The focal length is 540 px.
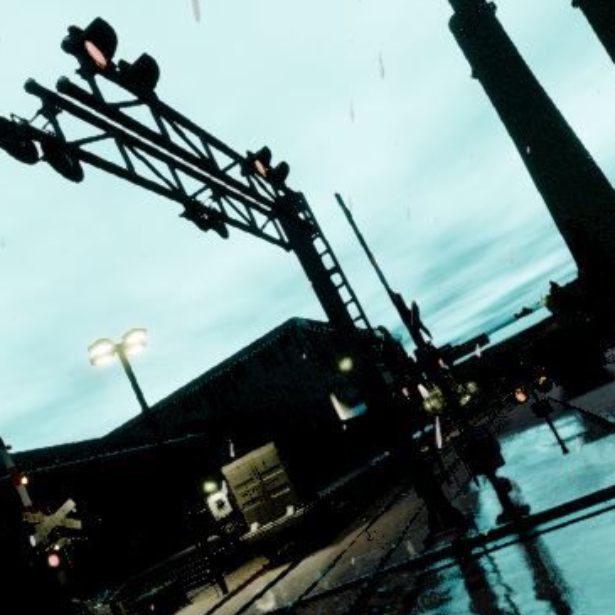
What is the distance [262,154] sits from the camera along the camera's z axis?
10.7 m

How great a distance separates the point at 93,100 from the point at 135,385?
14034mm

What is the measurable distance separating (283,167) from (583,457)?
386 inches

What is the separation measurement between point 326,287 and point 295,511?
9.41 metres

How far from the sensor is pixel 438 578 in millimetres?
9543

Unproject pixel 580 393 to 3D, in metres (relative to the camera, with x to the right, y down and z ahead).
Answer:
(14.72, 4.84, 29.37)

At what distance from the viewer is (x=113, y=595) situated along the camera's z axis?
26.4 meters

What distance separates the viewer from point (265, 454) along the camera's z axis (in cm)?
1932

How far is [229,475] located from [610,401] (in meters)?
14.7

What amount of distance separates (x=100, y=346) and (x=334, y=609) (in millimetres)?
12568

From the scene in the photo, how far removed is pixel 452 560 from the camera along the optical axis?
10.1 meters

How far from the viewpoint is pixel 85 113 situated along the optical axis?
8.38 m

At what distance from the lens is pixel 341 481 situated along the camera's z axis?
22113 millimetres

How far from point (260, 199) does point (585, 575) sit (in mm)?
8425

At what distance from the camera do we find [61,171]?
7862mm

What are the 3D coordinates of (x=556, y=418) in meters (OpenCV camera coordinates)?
(12.47, 5.74, 26.99)

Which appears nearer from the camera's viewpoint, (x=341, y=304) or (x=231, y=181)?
(x=231, y=181)

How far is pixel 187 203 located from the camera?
32.5ft

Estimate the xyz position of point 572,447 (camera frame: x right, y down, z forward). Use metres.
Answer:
(8.48, 4.59, 17.15)
